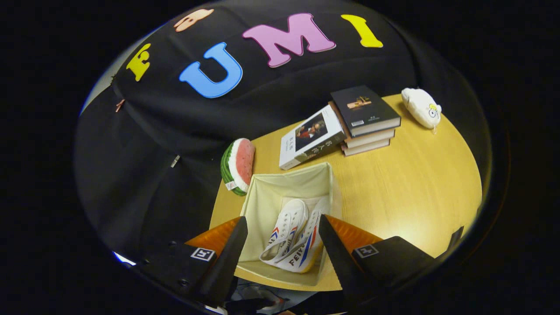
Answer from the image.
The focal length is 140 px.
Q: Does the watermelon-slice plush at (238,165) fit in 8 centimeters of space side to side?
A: No.
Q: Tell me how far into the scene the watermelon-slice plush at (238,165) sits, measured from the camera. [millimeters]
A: Approx. 553 millimeters.
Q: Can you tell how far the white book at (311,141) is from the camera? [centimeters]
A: Approx. 45.1 centimeters.
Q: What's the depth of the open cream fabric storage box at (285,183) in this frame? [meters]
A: Approx. 0.357 meters.
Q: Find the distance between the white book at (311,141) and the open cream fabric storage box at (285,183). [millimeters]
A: Approx. 187 millimeters.
